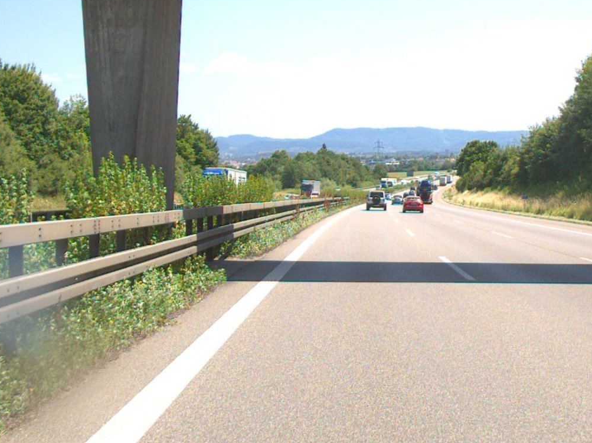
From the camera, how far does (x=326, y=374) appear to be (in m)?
8.26

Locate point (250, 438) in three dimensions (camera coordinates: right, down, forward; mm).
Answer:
(-282, 1305, 6105)

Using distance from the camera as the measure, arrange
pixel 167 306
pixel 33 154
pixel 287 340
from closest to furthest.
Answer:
pixel 287 340, pixel 167 306, pixel 33 154

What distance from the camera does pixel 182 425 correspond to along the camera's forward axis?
6.48m

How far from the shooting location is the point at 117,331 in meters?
9.31

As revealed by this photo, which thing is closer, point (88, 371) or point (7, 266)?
point (88, 371)

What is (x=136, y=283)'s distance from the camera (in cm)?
1214

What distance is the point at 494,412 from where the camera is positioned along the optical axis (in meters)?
6.73

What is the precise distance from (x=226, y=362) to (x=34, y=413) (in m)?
2.39

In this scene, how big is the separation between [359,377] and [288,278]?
9.33 metres

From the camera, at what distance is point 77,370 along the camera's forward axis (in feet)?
26.3

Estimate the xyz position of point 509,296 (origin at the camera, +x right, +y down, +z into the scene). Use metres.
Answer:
(3.28, 1.11, 14.47)

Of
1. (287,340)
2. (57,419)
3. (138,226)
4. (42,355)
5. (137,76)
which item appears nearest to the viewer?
(57,419)

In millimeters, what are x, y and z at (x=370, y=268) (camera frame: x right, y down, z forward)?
(1554, 941, 19744)

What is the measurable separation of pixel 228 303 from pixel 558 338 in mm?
5060

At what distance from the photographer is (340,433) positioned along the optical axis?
6.17m

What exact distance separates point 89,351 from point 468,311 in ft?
19.1

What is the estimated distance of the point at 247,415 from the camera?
266 inches

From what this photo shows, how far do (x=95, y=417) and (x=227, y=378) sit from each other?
1550 millimetres

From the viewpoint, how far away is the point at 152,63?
17.8 m

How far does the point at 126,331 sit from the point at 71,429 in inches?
125

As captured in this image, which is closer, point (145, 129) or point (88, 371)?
point (88, 371)

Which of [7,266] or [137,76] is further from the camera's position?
[137,76]
